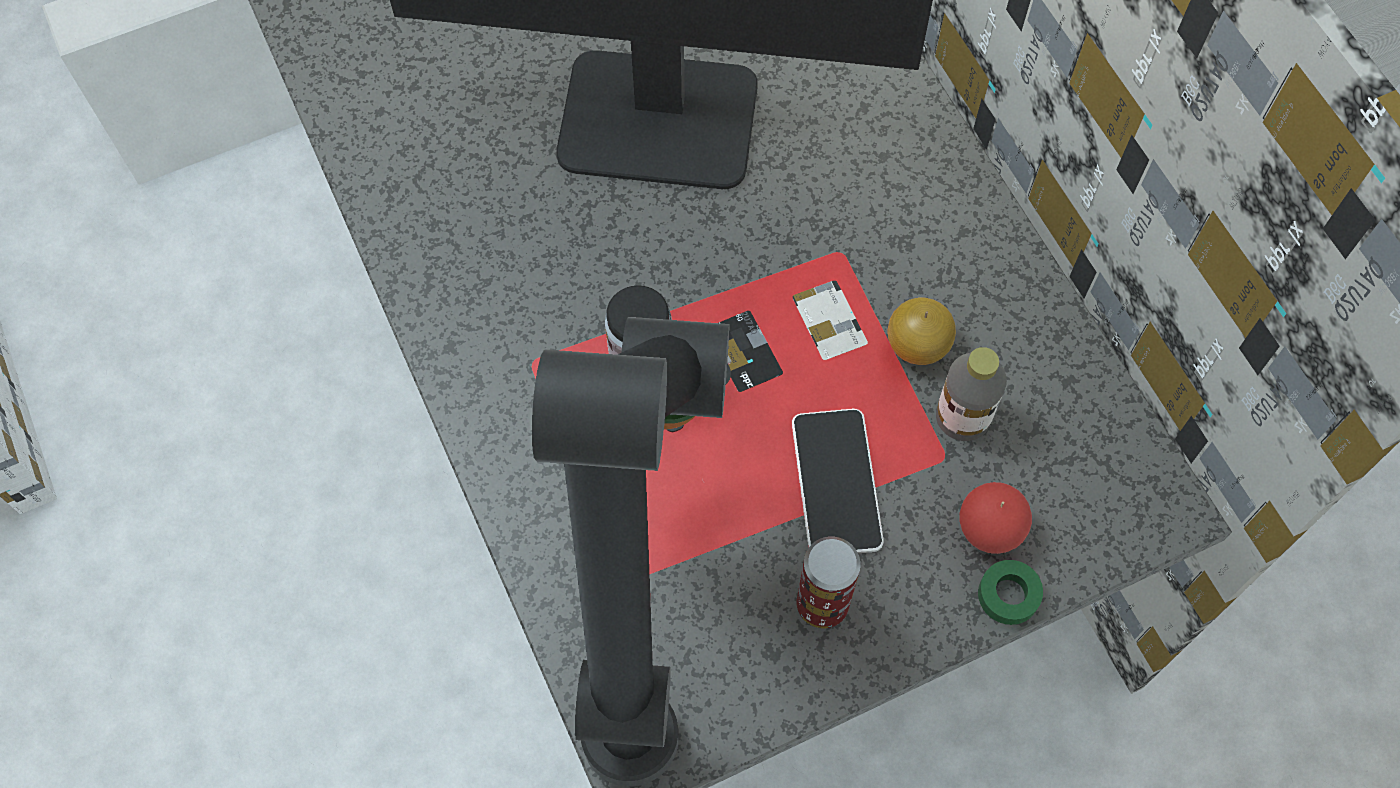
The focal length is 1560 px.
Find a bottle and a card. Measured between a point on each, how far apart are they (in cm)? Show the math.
Bottle: pixel (971, 395), depth ≈ 156.0 cm
Card: pixel (749, 353), depth ≈ 169.1 cm
Gap in the image plane ≈ 22.3 cm
Depth gap = 169.1 − 156.0 = 13.1 cm
Total distance = √(gap in the image plane² + depth gap²) = √(22.3² + 13.1²) = 25.9 cm
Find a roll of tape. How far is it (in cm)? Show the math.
Pixel: (1018, 576)
Opposite edges: (988, 615), (1032, 570)
Size in the image = √((1032 − 988)² + (615 − 570)²) = 63 px
Physical size ≈ 6.5 cm
Depth = focal length × physical size ÷ size in the image = 1560 × 6.5 ÷ 63 = 161.0 cm
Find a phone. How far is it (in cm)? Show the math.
Pixel: (837, 478)
Opposite edges: (800, 487), (873, 477)
Size in the image = √((873 − 800)² + (487 − 477)²) = 74 px
Physical size ≈ 7.7 cm
Depth = focal length × physical size ÷ size in the image = 1560 × 7.7 ÷ 74 = 162.3 cm
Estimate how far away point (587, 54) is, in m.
1.846
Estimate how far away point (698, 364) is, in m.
1.147
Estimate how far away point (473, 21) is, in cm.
168.5
